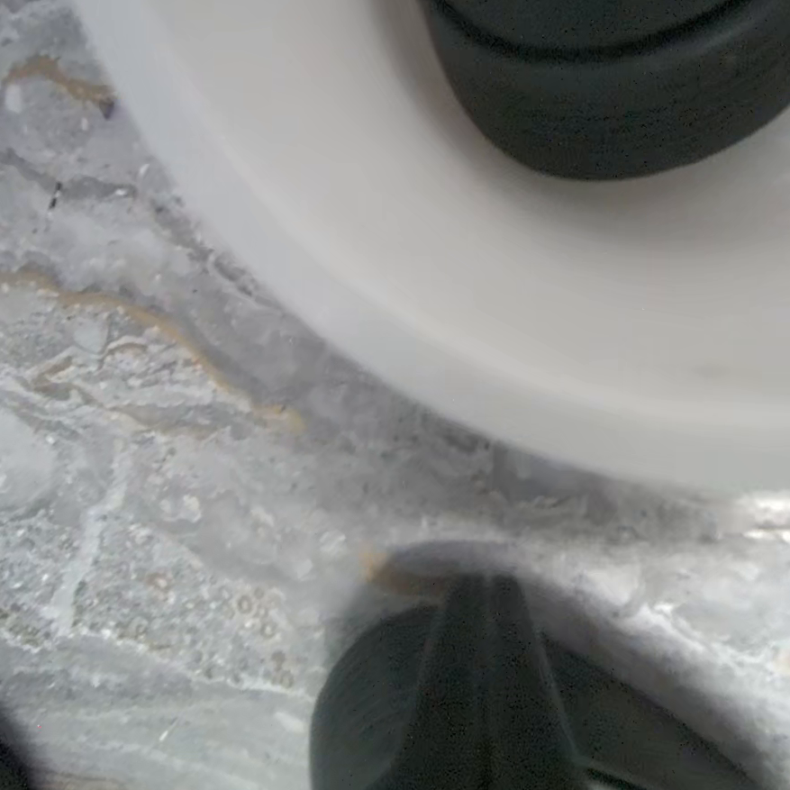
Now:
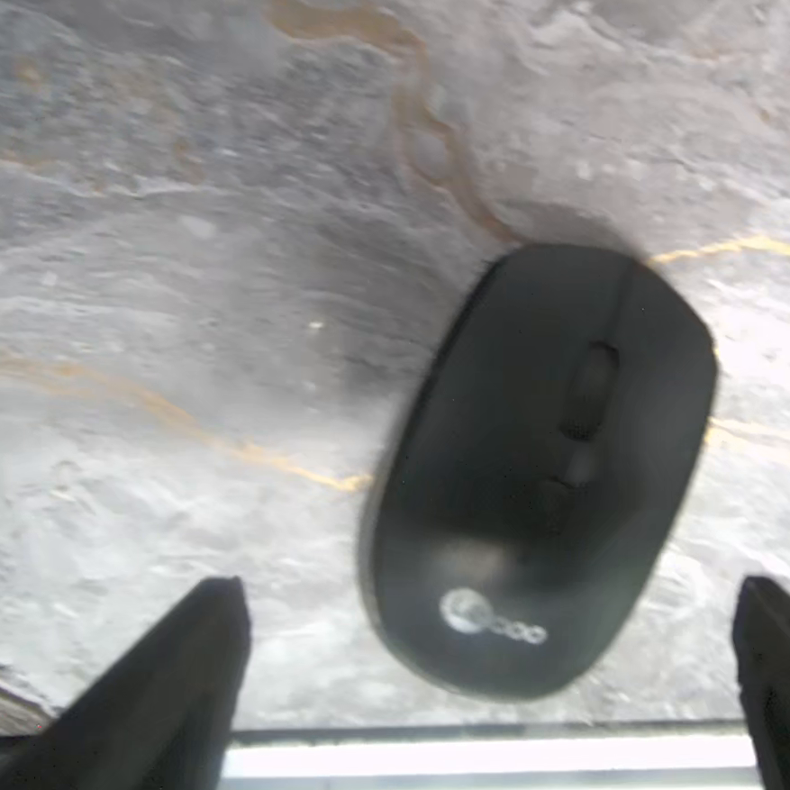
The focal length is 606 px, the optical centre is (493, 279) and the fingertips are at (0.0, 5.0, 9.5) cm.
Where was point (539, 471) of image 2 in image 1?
out of view
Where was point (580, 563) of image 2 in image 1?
out of view
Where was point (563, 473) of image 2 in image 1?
out of view
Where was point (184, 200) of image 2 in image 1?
[279, 699]
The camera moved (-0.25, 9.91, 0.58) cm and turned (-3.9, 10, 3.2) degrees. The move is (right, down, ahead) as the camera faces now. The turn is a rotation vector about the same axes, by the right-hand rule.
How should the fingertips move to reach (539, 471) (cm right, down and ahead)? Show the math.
Same point in image 1: out of view, so can't triangulate
Estimated depth ≈ 11.3 cm
Right of the camera ≈ 0.9 cm
Down from the camera ≈ 3.4 cm
From the fingertips = (right, down, depth) - fingertips = (0.9, 3.4, 11.3) - (0.0, 5.0, 9.5) = (0.9, -1.6, 1.8) cm
Between the fingers? no
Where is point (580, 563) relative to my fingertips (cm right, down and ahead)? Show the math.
Same point in image 1: out of view, so can't triangulate
Estimated depth ≈ 11.5 cm
Right of the camera ≈ 1.7 cm
Down from the camera ≈ 5.1 cm
From the fingertips = (right, down, depth) - fingertips = (1.7, 5.1, 11.5) - (0.0, 5.0, 9.5) = (1.7, 0.1, 2.0) cm
Between the fingers? no
